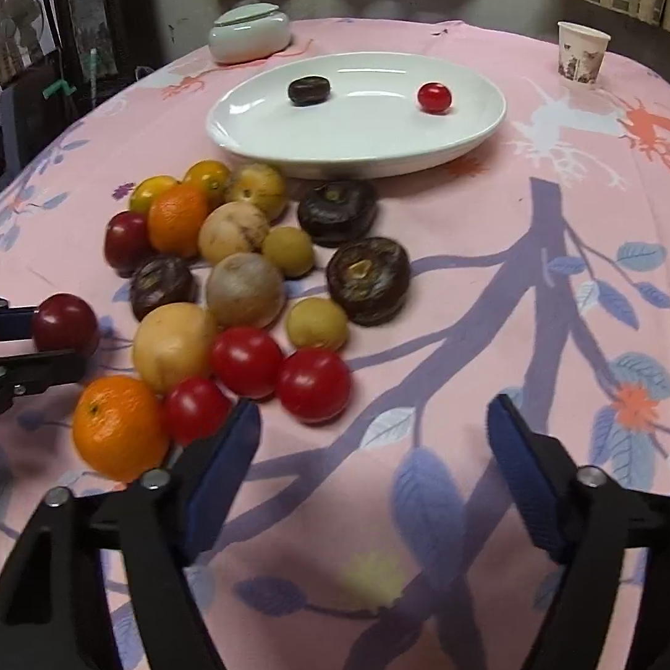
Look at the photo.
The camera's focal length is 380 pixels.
* **estimated width of the small red tomato at pixel (x=316, y=380):** 30 mm
* **true distance the bright red tomato at pixel (x=196, y=408) to the paper cup at pixel (x=581, y=45):** 528 mm
